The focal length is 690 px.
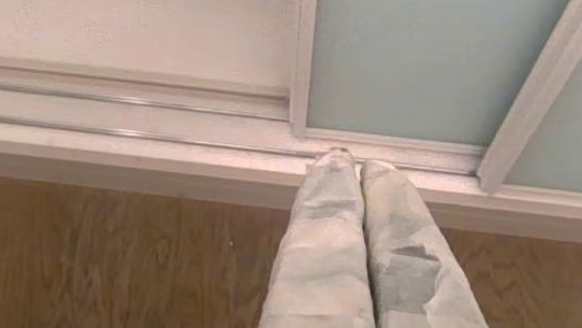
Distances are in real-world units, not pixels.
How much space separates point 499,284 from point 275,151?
10.99 inches

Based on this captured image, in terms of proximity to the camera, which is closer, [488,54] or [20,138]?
[488,54]

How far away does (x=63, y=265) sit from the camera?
0.728 metres

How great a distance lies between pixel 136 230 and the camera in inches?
29.55

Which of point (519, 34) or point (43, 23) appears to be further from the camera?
point (43, 23)

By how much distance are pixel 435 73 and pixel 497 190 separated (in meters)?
0.156

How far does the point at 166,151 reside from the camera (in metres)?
0.723

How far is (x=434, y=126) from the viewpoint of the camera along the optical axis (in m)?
0.691

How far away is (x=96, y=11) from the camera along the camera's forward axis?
2.593 ft

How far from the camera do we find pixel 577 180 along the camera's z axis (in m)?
0.675

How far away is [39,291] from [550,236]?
0.552 m

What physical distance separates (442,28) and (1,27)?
0.488 m

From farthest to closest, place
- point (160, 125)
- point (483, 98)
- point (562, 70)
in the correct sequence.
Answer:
point (160, 125)
point (483, 98)
point (562, 70)

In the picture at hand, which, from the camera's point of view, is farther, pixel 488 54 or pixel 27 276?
pixel 27 276

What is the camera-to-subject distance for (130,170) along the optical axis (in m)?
0.740

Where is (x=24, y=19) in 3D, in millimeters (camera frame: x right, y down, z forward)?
(-296, -159, 781)

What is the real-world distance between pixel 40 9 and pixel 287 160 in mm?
331

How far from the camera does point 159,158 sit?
2.365ft

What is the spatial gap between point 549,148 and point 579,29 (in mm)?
163

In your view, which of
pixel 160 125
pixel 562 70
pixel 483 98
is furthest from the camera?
pixel 160 125

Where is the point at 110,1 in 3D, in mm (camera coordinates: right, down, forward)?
(-204, -182, 798)

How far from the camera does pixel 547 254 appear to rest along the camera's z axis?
75.6cm

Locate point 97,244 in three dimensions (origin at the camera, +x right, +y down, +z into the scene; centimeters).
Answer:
(-20.8, 8.7, 74.0)
